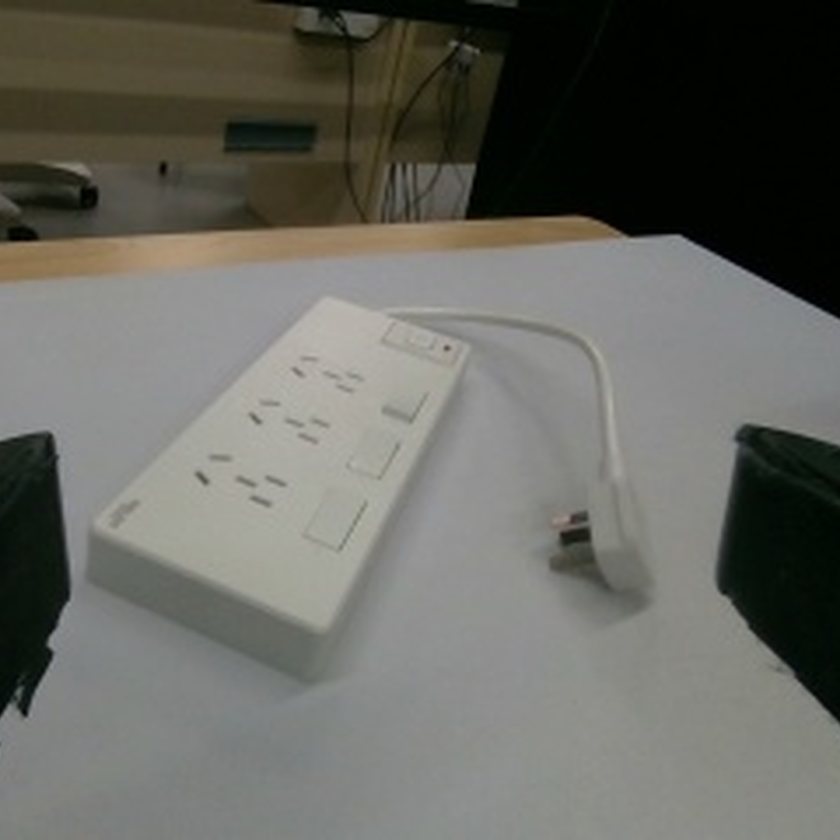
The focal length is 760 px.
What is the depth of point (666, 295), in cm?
56.9
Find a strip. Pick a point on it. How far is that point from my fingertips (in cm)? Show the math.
Where the fingertips would meet: pixel (377, 470), depth ~ 11.4 cm
Strip: pixel (285, 474), depth ~ 28.3 cm
Ahead = object depth - fingertip depth = 28.3 - 11.4 = 16.9 cm
Right of the fingertips ~ -2.0 cm
Down from the fingertips ~ 1.2 cm
Distance = sqrt(ahead**2 + right**2 + down**2) = sqrt(16.9**2 + (-2.0)**2 + 1.2**2) = 17.1 cm
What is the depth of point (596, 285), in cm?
55.7
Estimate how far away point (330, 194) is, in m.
1.88
